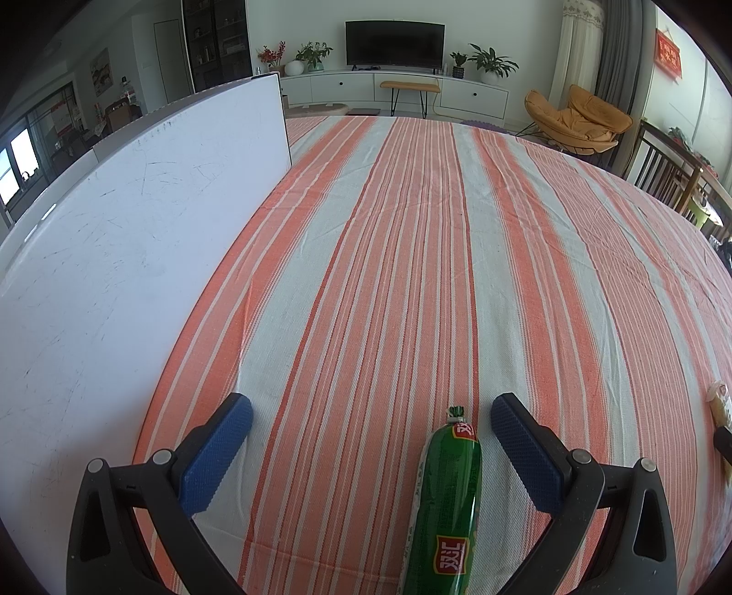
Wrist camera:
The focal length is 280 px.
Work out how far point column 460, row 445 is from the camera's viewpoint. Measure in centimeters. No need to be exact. Approximately 8 cm
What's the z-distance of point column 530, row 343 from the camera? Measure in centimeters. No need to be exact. Approximately 13 cm
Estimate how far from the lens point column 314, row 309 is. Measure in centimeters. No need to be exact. Approximately 14 cm
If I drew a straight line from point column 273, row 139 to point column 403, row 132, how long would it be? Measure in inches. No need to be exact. Approximately 7 in
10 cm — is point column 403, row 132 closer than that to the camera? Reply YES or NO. NO
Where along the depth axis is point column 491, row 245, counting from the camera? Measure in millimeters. Approximately 175 mm
